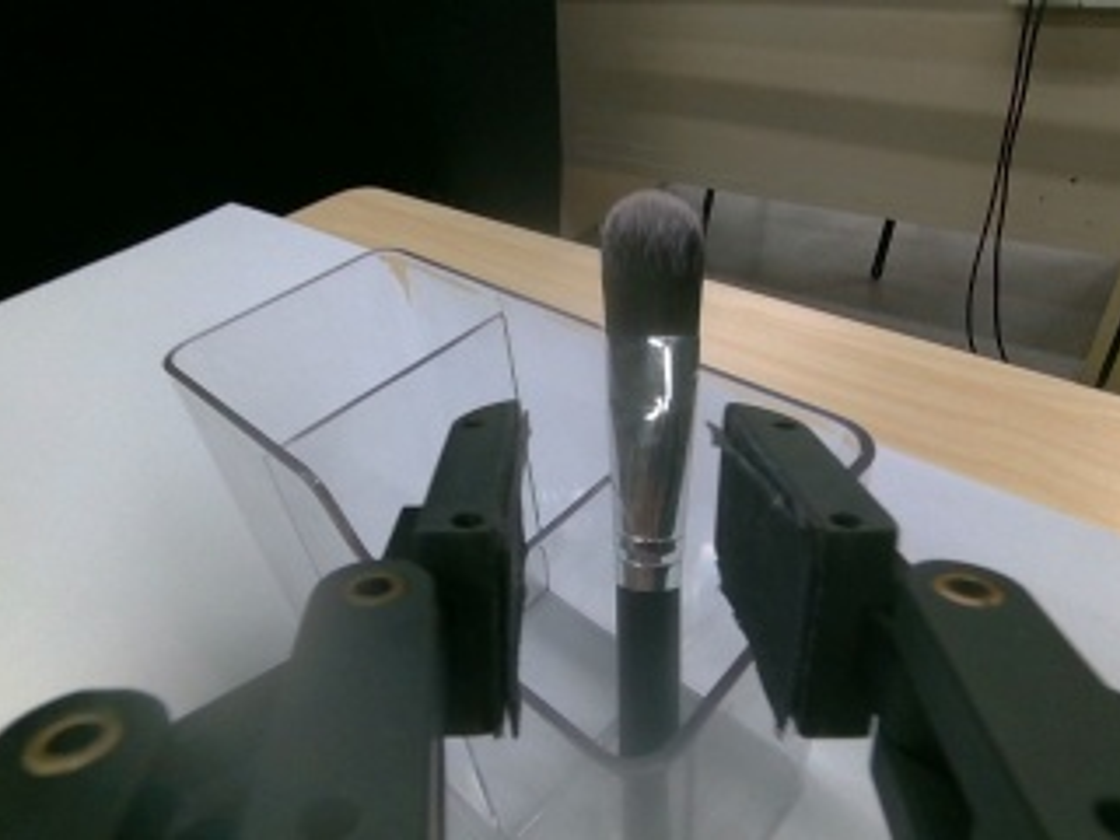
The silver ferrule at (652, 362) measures 1 centimetre across.
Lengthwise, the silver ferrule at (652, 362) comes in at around 4 centimetres.
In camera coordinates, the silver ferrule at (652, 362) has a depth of 13 centimetres.
